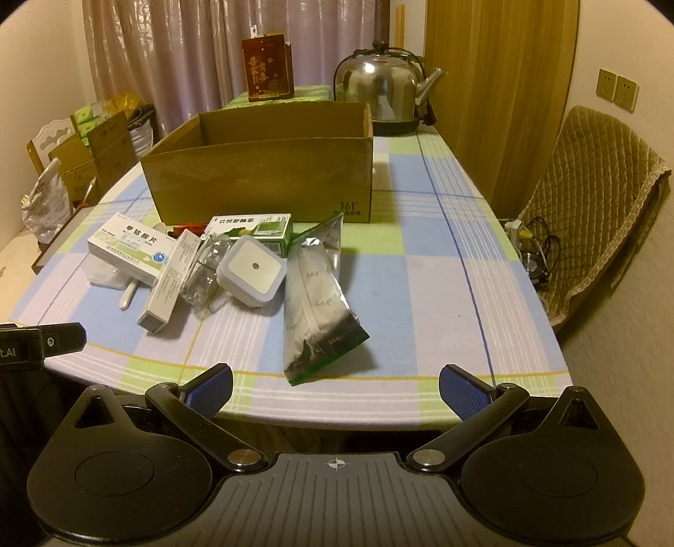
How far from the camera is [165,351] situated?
0.29 m

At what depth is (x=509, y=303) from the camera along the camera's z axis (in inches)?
12.86

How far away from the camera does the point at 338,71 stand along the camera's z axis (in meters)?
0.68

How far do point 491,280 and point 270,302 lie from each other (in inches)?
10.39

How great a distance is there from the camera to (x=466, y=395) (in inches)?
4.18

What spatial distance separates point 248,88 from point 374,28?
42.24 inches

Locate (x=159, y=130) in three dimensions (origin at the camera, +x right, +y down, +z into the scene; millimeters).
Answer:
(-1065, -966, 1493)

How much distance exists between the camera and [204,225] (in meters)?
0.39

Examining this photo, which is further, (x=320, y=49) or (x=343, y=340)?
(x=320, y=49)

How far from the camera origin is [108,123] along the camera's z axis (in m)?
1.01

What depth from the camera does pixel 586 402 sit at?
0.210 ft

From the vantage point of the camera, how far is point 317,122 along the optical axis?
1.708ft

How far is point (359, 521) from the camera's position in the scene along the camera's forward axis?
40 millimetres

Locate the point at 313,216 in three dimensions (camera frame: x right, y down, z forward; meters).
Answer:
(-0.032, -0.105, 0.435)

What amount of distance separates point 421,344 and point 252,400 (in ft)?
0.54

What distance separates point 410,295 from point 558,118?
3.150 ft

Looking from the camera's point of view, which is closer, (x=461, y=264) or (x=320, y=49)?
(x=461, y=264)

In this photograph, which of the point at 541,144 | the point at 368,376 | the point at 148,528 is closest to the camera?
the point at 148,528

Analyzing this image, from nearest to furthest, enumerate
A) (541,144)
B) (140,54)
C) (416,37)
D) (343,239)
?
(343,239)
(416,37)
(541,144)
(140,54)

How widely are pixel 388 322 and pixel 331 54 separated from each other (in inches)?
63.12

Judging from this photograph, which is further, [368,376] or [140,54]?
[140,54]

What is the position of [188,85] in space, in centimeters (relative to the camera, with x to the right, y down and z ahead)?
(-82.4, -114.0, 133.0)

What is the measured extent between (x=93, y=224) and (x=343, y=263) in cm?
51.7
